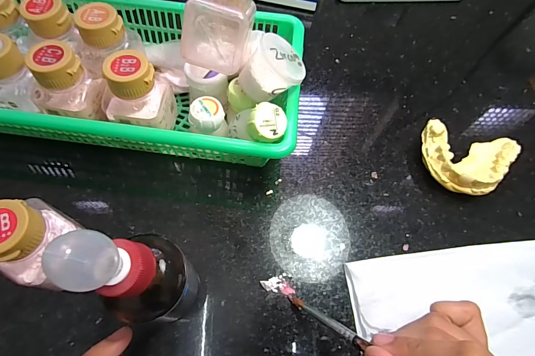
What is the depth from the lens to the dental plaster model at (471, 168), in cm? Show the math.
Opposite edges: (420, 134), (515, 160)
Real size parallel to the image plane: about 7.9 cm
Apparent size = sqrt((515 - 420)^2 + (160 - 134)^2) = 98 px
Focal length: about 310 px
Distance from the camera = focal length * real size / apparent size = 310 * 7.9 / 98 = 25.0 cm
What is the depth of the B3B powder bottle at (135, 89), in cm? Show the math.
Opposite edges: (134, 50), (134, 125)
Real size parallel to the image plane: about 5.6 cm
Apparent size = 125 - 50 = 75 px
Distance from the camera = focal length * real size / apparent size = 310 * 5.6 / 75 = 23.1 cm
